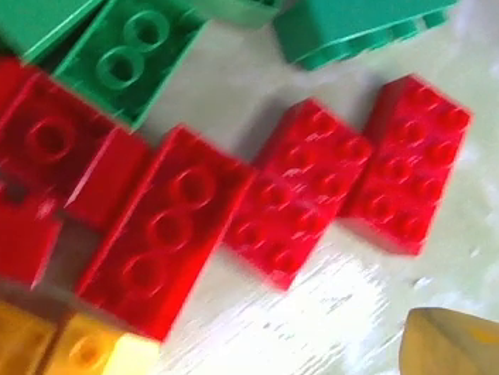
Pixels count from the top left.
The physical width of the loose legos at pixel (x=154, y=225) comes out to 28 mm.
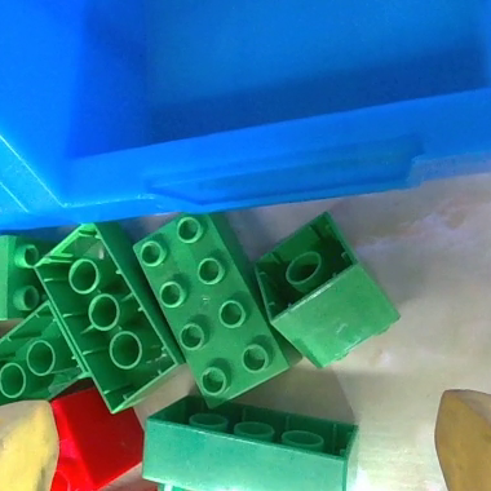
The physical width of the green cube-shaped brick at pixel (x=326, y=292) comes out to 32 mm.
